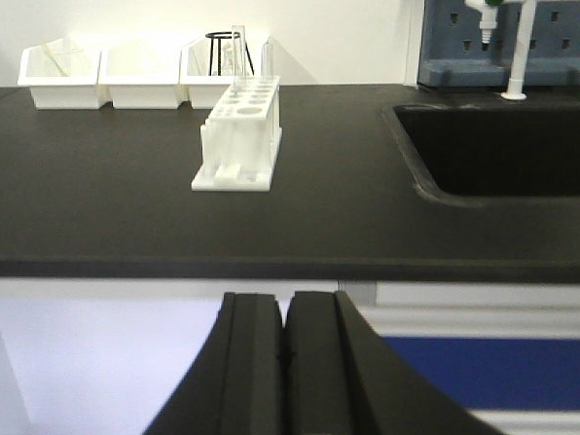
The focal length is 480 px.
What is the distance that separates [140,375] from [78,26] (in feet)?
2.59

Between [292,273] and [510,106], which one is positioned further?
[510,106]

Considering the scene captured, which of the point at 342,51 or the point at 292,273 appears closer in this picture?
the point at 292,273

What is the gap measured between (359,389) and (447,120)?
3.019 ft

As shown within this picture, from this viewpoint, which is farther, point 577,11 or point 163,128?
point 577,11

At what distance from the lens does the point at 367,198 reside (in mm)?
581

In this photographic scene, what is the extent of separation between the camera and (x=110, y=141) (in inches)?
30.61

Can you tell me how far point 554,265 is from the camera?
45.2 centimetres

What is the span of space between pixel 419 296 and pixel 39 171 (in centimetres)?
52.8

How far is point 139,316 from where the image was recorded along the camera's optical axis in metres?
0.95

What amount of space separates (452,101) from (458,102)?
14mm

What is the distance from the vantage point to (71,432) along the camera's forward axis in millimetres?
1115

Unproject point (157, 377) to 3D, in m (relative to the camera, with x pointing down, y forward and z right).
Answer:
(0.333, 1.022, -0.277)

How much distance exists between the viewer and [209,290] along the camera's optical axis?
1.578 feet

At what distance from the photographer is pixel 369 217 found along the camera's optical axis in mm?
536

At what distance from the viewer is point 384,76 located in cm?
111.0

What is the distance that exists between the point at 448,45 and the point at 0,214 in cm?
91.4

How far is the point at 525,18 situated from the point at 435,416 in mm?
1001

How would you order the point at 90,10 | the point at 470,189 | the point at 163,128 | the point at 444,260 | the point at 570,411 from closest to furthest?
1. the point at 444,260
2. the point at 570,411
3. the point at 163,128
4. the point at 470,189
5. the point at 90,10

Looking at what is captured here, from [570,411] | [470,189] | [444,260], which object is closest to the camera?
[444,260]

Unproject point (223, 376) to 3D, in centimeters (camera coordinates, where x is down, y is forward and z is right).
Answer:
(2.9, 9.0, -1.2)

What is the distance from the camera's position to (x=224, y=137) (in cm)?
59.5

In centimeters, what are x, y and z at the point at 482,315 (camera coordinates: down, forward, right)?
(10.0, 50.4, 19.6)
